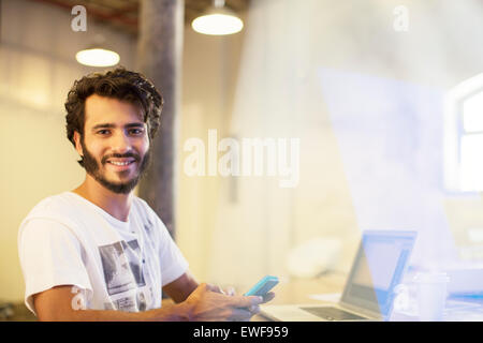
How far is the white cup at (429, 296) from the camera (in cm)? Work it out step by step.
Opposite edges: (431, 272), (431, 321)
Actual span ≈ 11.3 cm
Span in pixels = 321 - 272 = 49 px
Focal length ≈ 490 px
Depth = focal length × actual span / span in pixels = 490 × 11.3 / 49 = 113.0 cm
